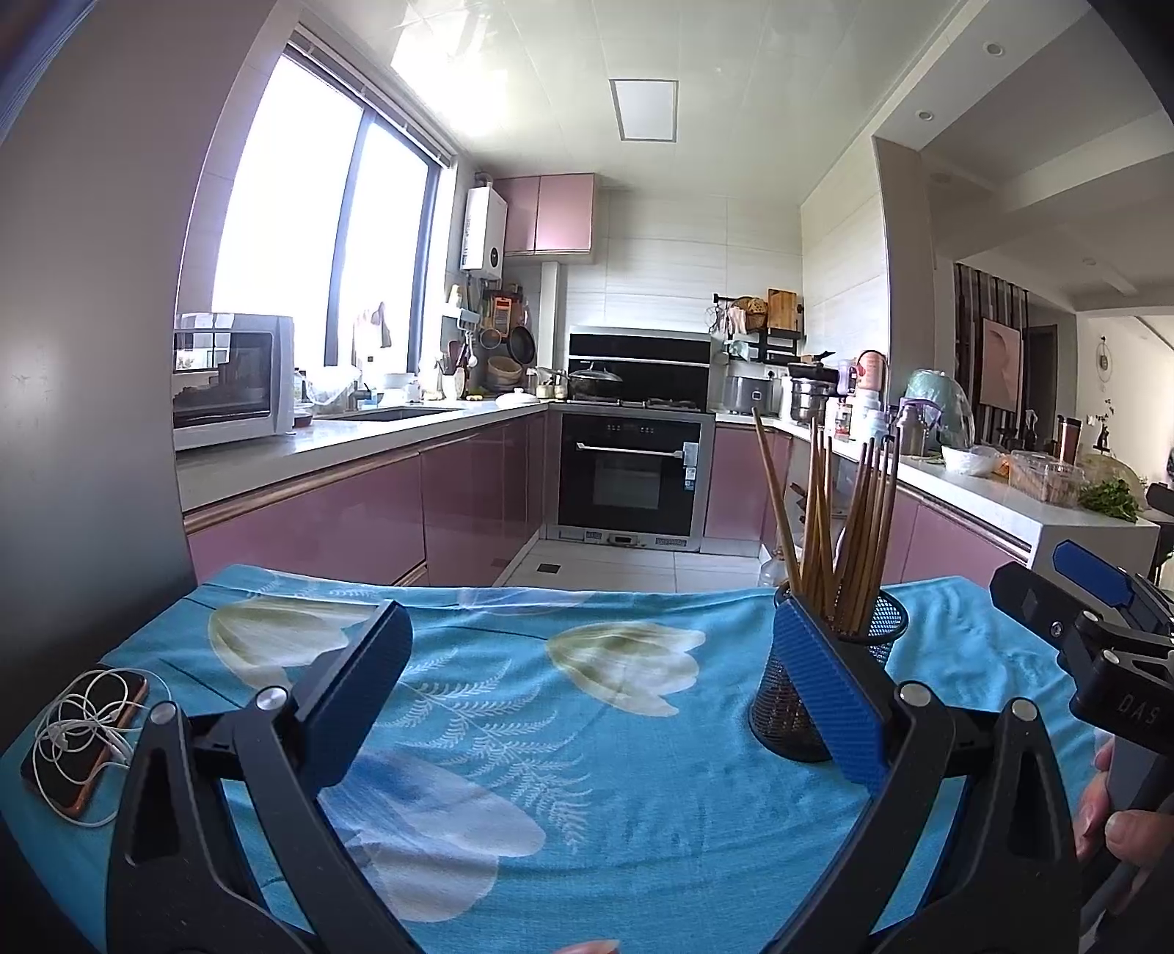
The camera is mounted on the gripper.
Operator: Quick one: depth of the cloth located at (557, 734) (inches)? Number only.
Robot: 10
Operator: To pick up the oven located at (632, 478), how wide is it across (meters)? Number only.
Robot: 0.82
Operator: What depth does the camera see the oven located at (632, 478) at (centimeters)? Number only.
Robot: 248
